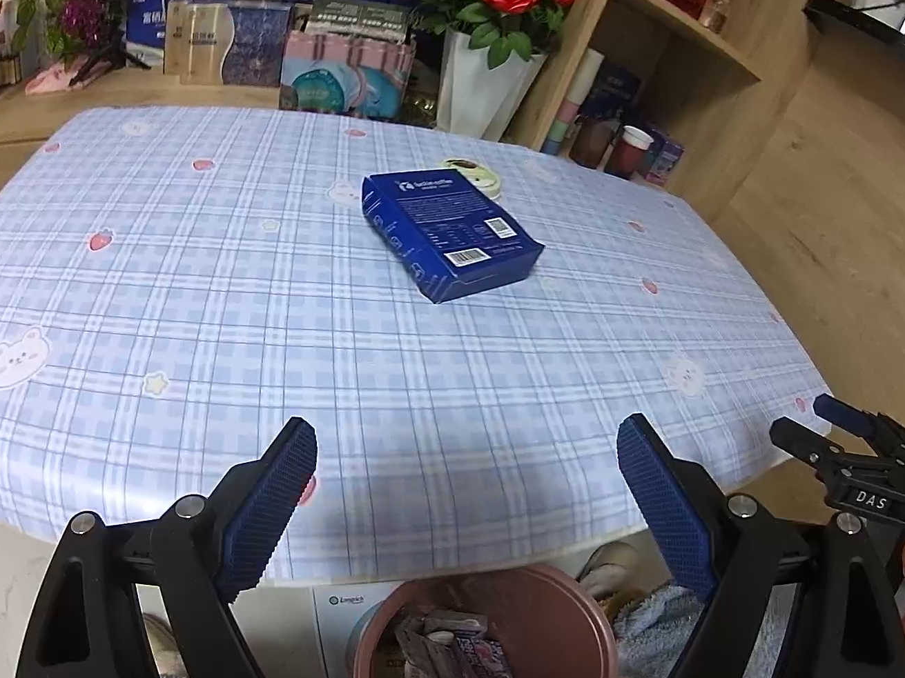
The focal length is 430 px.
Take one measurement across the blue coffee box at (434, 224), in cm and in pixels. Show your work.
Actual size ≈ 16.1 cm
Edges: (380, 174), (500, 285)
Size in pixels = √((500 − 380)² + (285 − 174)²) = 163 px
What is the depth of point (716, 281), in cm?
60.6
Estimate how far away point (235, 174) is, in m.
0.411
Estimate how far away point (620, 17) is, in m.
0.822
